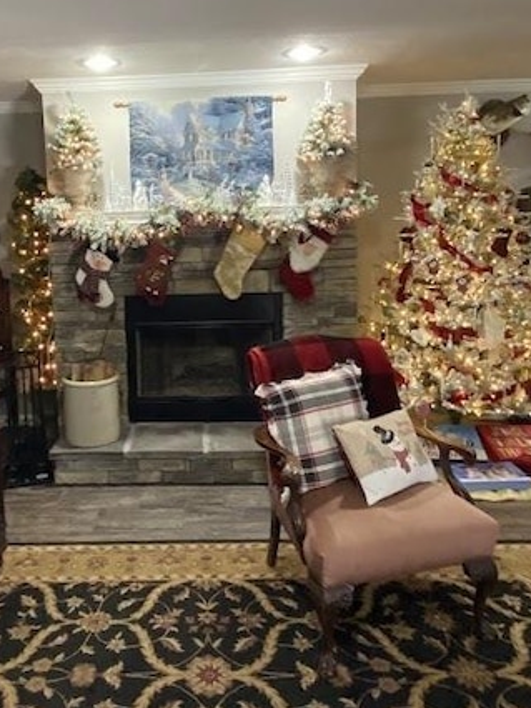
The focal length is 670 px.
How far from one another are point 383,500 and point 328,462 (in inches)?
10.5

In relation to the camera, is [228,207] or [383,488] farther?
[228,207]

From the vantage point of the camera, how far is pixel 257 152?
14.4 ft

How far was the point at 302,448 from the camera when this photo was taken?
2.95m

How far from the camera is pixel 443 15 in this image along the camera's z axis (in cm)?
320

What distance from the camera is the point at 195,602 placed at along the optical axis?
2.93 metres

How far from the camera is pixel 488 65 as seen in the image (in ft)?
14.6

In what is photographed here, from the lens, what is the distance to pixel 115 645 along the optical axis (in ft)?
8.66

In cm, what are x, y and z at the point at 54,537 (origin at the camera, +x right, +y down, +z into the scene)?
(-111, 93, 347)

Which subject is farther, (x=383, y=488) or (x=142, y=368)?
(x=142, y=368)

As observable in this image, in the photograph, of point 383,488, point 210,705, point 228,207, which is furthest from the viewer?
point 228,207

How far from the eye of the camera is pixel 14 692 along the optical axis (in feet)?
7.77

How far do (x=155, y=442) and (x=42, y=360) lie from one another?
104 centimetres

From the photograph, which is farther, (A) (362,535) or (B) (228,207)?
(B) (228,207)

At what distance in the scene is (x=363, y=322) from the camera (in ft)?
15.7

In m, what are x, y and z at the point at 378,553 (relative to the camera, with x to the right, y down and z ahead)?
(0.38, 0.70, 2.58)

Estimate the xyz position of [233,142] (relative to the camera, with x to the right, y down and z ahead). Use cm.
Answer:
(-22, -142, 436)

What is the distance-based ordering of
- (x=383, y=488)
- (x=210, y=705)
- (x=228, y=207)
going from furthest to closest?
(x=228, y=207)
(x=383, y=488)
(x=210, y=705)

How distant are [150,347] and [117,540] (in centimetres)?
160

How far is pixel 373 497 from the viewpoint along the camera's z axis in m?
2.80

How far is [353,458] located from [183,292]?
206 cm

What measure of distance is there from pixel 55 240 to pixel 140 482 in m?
1.67

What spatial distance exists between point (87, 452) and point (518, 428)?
2.76m
